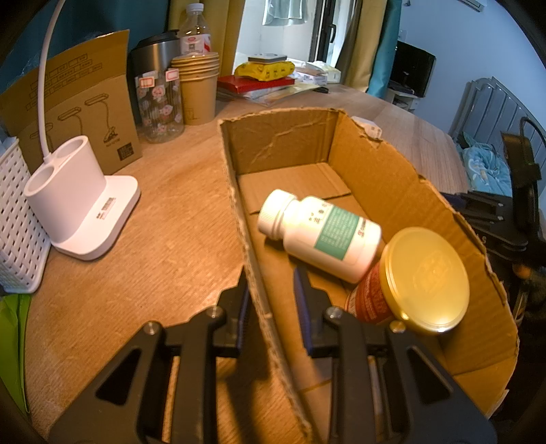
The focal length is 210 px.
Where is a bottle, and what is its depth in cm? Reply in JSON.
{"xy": [323, 235], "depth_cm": 11.7}
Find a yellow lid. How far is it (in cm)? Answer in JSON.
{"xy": [423, 278], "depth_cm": 7.3}
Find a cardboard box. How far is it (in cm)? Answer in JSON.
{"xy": [313, 151], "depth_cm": 21.4}
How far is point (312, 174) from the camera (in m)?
0.213
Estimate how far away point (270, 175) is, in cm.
21.0
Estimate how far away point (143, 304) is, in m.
0.116
